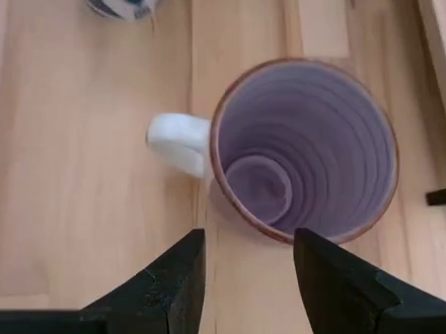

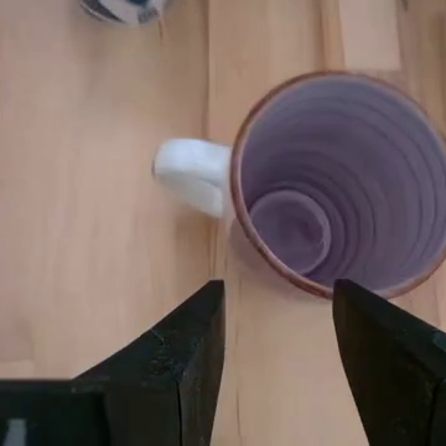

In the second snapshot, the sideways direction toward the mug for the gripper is right.
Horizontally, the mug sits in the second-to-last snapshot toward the right.
